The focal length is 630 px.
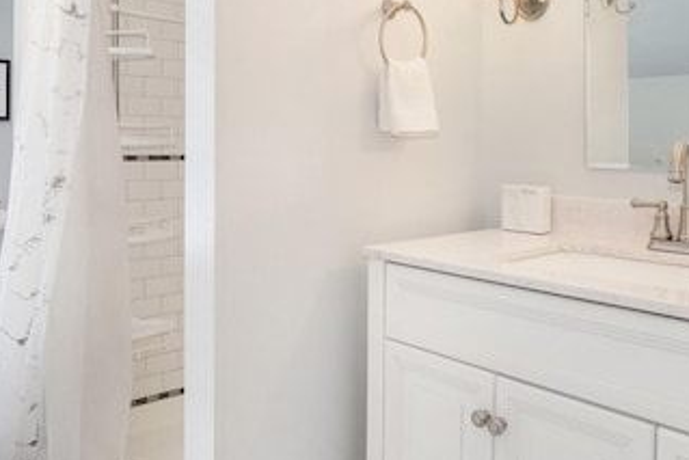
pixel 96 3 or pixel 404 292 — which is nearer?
pixel 404 292

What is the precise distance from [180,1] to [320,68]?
4.95 ft

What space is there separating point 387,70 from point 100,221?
44.4 inches

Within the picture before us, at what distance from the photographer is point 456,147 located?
79.8 inches

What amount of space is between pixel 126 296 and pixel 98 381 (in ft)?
0.98

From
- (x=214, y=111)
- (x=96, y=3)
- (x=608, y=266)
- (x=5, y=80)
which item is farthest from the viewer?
(x=5, y=80)

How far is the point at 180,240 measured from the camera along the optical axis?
9.51 ft

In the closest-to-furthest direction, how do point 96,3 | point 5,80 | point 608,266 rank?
point 608,266
point 96,3
point 5,80

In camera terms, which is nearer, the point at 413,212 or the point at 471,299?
the point at 471,299

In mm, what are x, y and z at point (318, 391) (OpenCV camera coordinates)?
(-76, 409, 1707)

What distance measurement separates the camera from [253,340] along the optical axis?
5.09 feet

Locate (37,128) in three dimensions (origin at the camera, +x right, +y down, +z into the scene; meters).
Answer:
(-1.09, -0.36, 2.10)

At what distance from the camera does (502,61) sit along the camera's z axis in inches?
80.0

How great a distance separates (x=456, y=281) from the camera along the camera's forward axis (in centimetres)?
144

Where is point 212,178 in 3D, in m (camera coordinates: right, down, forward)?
(-0.31, -0.12, 1.42)

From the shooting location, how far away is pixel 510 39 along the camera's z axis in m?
2.00

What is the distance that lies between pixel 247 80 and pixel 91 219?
3.14 feet

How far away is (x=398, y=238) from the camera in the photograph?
1862 millimetres

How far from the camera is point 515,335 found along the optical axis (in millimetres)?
1353

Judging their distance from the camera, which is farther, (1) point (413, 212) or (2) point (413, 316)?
(1) point (413, 212)

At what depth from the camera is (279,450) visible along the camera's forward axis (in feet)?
5.37

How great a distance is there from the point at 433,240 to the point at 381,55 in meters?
0.54

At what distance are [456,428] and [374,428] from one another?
25 cm
